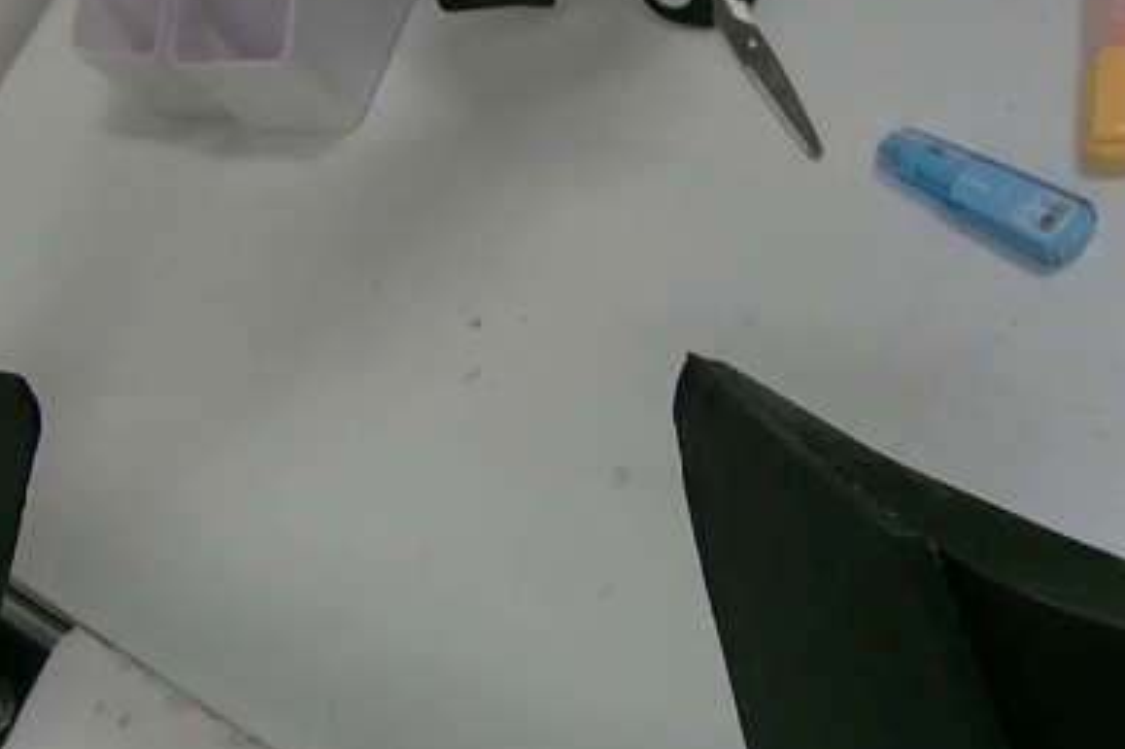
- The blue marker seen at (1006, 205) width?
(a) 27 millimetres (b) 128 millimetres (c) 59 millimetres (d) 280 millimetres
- a
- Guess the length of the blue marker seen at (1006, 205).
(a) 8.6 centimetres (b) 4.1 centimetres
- a
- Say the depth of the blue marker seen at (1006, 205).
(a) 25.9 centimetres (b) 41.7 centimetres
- b
